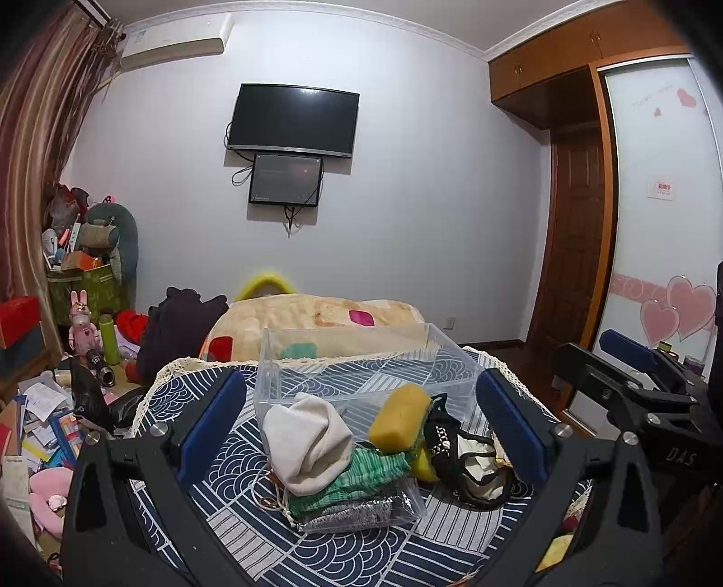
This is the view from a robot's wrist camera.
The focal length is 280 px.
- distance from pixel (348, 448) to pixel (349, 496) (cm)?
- It's about 4.3 cm.
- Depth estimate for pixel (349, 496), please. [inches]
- Estimated at 6.7 in.
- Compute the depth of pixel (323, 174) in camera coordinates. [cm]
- Around 152.6 cm.
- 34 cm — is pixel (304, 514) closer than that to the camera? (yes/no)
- yes
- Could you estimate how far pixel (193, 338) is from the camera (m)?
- I'd say 0.673 m.
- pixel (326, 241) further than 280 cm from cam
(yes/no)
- no
